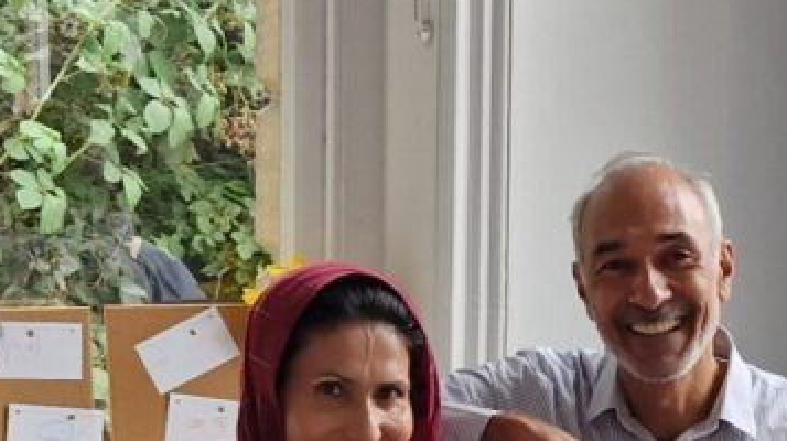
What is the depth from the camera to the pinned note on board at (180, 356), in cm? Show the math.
Opposite edges: (144, 372), (229, 328)
Physical span parallel to the image plane ~ 13.8 cm
Span in pixels = sqrt((229 - 144)**2 + (372 - 328)**2) = 96 px
Focal length ~ 2190 px
Depth = focal length * physical span / span in pixels = 2190 * 13.8 / 96 = 314.8 cm
